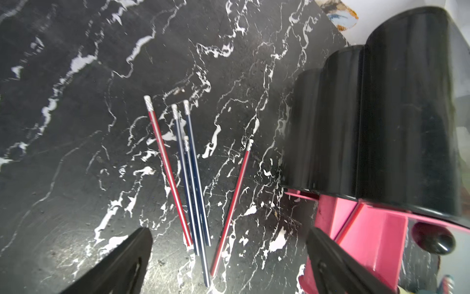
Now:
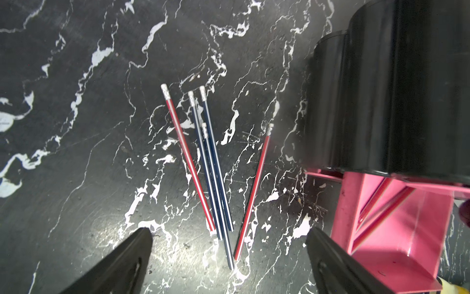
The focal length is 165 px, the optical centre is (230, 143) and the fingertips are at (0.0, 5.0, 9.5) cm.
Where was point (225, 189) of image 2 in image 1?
[204, 202]
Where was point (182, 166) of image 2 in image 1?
[162, 178]
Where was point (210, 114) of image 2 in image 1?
[192, 128]
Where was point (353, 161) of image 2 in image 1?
[328, 185]
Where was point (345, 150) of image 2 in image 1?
[321, 174]
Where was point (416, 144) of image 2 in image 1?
[377, 175]
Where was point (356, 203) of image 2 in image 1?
[330, 221]
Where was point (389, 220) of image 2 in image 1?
[357, 236]
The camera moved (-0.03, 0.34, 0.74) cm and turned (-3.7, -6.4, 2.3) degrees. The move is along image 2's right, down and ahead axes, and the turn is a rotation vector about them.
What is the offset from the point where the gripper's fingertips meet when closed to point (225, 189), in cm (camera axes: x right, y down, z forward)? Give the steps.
In image 1: (204, 202)
Lens distortion: small
Without the rotation = (204, 202) rotated by (3.7, 6.4, -2.3) degrees = (225, 190)
Disparity in y = 190 - 189 = 1 px, too small to triangulate
Estimated depth ≈ 22.4 cm
Right of the camera ≈ -0.7 cm
Down from the camera ≈ 5.8 cm
Offset = (right, down, depth) - fingertips = (-0.7, 5.8, 22.4) - (0.0, 5.0, 9.5) = (-0.7, 0.8, 12.9) cm
Between the fingers? no
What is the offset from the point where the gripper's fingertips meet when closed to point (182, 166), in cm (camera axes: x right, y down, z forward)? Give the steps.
In image 1: (162, 178)
Lens distortion: small
Without the rotation = (162, 178) rotated by (3.7, 6.4, -2.3) degrees = (185, 168)
Disparity in x = 185 - 182 = 3 px, too small to triangulate
Estimated depth ≈ 21.3 cm
Right of the camera ≈ -6.1 cm
Down from the camera ≈ 2.7 cm
Offset = (right, down, depth) - fingertips = (-6.1, 2.7, 21.3) - (0.0, 5.0, 9.5) = (-6.1, -2.3, 11.8) cm
Between the fingers? no
